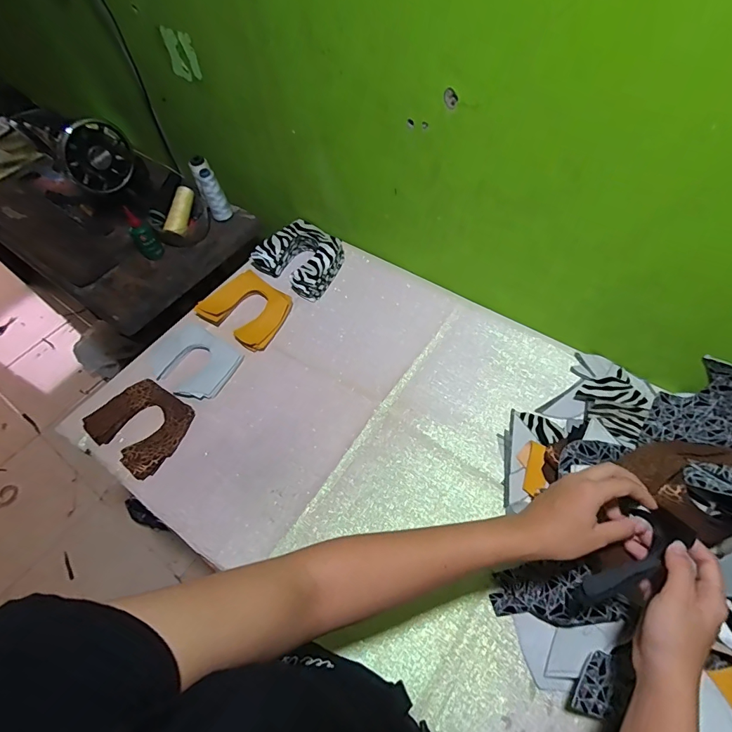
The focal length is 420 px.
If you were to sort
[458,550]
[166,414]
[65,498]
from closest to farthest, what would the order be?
1. [458,550]
2. [166,414]
3. [65,498]

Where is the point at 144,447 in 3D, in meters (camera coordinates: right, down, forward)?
(-0.351, 0.130, 0.670)

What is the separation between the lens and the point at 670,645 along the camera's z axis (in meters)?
0.324

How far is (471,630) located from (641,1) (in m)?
0.677

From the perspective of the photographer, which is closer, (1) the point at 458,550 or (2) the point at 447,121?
(1) the point at 458,550

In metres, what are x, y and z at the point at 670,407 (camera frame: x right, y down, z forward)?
(0.446, 0.061, 0.602)

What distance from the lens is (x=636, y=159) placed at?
0.451 meters

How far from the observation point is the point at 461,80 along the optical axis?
1.668ft

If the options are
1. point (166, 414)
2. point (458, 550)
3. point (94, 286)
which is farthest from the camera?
point (94, 286)

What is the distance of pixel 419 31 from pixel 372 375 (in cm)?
47.6

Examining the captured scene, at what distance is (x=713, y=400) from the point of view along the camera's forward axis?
57.7 cm

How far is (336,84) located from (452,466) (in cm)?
61.7

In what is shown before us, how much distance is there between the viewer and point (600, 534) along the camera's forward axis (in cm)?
37.6

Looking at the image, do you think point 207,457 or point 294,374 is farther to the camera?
point 294,374

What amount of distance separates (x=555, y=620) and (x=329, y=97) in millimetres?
815

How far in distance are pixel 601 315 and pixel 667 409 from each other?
0.542ft

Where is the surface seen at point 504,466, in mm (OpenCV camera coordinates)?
(203, 148, 609)

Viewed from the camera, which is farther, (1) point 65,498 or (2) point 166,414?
(1) point 65,498

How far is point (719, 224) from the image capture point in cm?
43.9

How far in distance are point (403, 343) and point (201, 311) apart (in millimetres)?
382

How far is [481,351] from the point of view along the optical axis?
72.6 centimetres

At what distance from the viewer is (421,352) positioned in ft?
2.406

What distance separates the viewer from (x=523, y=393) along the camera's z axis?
0.672 metres
